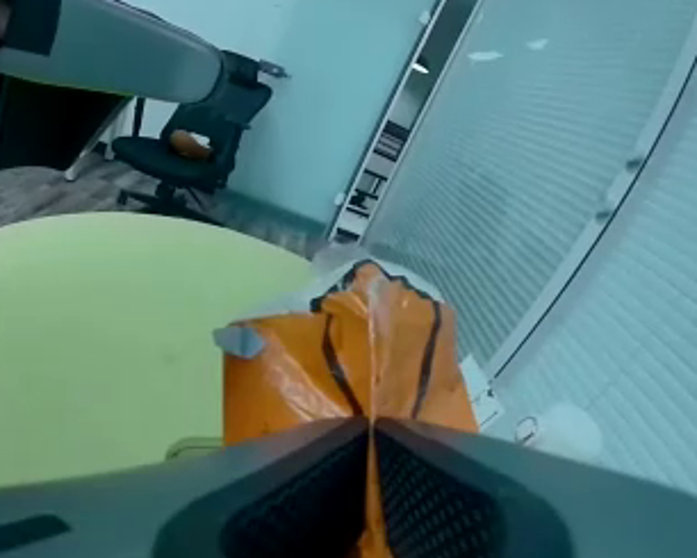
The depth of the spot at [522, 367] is 567 millimeters.
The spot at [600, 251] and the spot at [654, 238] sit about 93 millimeters from each other.
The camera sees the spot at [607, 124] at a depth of 482 millimeters.
